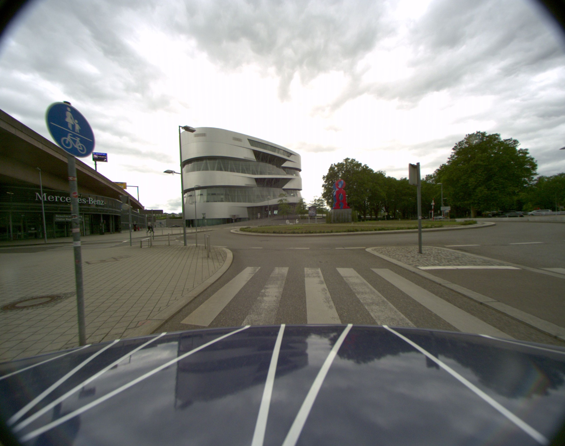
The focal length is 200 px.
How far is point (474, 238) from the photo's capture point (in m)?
12.2

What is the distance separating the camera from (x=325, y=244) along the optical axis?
1285 cm

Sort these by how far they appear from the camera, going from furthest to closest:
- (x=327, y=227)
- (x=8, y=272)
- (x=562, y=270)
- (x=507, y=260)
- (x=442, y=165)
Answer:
(x=442, y=165)
(x=327, y=227)
(x=8, y=272)
(x=507, y=260)
(x=562, y=270)

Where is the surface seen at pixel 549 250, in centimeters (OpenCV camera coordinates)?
(1069, 101, 798)

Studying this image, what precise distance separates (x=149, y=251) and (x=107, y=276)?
5.89m

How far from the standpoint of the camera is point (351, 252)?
9592mm

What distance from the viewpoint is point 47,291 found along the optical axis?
202 inches

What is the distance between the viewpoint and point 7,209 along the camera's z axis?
27765mm

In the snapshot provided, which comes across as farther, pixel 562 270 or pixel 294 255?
pixel 294 255

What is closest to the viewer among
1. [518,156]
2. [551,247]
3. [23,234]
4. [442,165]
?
[551,247]

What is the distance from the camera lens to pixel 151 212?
2147 centimetres

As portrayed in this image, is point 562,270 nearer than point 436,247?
Yes

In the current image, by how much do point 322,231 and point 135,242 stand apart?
723 inches

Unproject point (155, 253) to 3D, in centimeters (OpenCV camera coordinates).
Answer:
(-711, 159, 1101)

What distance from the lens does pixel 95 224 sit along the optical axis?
135ft

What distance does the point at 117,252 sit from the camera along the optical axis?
12141 mm

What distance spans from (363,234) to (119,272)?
15.6 m

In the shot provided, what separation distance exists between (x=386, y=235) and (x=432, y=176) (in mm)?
83639

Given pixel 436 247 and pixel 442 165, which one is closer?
pixel 436 247

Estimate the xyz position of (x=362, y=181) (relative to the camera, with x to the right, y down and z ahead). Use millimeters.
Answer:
(27735, -15372, 69536)

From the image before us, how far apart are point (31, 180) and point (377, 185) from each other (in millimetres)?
83364

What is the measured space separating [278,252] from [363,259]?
14.1ft

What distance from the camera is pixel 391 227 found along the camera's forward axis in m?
20.4
